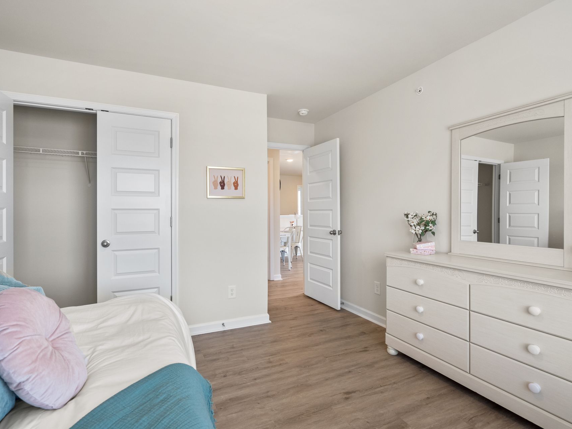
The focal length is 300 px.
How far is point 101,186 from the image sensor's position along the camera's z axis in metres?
2.69

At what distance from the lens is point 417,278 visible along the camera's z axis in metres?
2.43

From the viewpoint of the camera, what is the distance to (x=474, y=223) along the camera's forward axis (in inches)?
97.3

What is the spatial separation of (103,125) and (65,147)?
0.75 metres

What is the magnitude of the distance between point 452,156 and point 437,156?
16 centimetres

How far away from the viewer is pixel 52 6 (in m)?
1.94

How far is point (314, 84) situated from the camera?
3.21 meters

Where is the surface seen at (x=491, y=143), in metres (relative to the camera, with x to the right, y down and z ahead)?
(1.60, -0.56, 2.38)

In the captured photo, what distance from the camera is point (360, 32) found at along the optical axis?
90.2 inches

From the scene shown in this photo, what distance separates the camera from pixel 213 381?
2.21 meters

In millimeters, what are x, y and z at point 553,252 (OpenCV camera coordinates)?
(1733, 245, 1991)

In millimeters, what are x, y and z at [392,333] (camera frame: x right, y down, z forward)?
(937, 1059, 2667)

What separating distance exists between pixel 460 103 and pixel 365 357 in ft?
7.65

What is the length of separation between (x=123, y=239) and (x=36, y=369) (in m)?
2.19

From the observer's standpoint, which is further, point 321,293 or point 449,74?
point 321,293

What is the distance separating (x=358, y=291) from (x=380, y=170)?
4.99 feet

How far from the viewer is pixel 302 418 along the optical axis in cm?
184

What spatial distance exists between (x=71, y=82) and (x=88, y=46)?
43cm

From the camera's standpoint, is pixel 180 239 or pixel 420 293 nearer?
pixel 420 293

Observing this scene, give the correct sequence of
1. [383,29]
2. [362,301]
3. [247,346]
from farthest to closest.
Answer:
[362,301] → [247,346] → [383,29]

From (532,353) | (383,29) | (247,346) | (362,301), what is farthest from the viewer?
(362,301)

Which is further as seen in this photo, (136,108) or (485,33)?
(136,108)

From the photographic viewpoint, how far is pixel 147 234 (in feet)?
9.45
